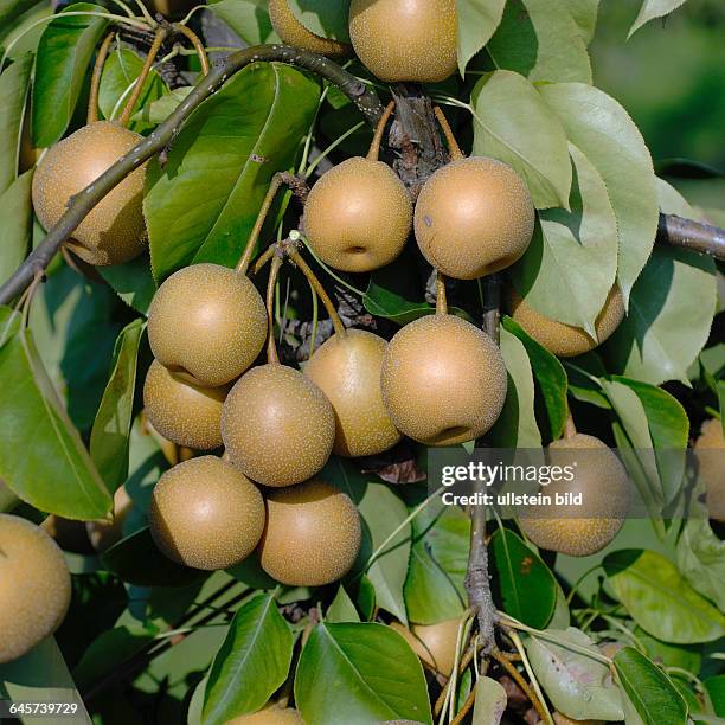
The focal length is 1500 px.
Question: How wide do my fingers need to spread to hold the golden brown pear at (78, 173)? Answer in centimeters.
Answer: 6.0 centimetres.

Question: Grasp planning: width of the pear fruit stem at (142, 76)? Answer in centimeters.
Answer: 0.5 centimetres.

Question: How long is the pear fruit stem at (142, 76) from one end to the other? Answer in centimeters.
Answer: 5.9 centimetres.

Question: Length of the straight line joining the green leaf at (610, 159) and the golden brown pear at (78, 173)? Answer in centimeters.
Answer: 29.0 centimetres.

